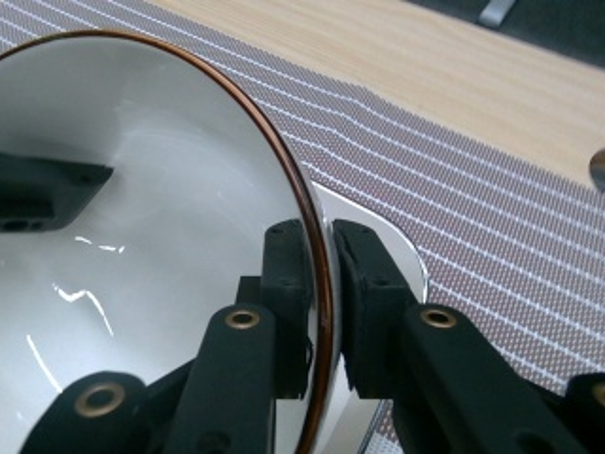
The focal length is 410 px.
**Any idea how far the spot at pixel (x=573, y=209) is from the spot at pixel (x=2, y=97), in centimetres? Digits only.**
22.7

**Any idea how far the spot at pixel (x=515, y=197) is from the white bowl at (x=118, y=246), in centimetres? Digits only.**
17.7

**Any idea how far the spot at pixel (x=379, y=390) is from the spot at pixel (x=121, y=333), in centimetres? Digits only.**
9.2

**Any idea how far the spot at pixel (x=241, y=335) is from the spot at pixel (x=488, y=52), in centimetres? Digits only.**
26.7

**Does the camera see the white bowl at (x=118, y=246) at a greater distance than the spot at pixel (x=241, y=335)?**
Yep

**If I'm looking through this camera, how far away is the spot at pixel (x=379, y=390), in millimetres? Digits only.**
74

